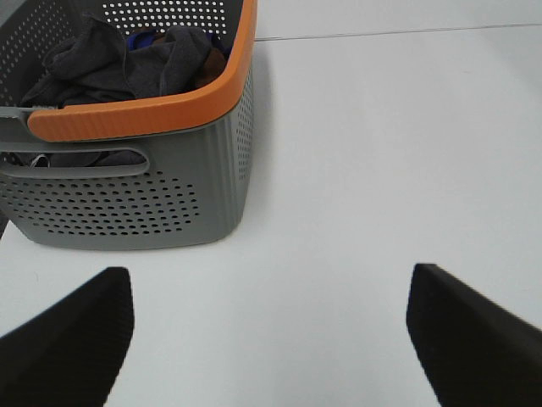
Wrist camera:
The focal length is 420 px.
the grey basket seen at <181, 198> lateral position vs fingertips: left: 7.4cm
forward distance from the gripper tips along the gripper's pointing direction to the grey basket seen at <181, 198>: 23.9cm
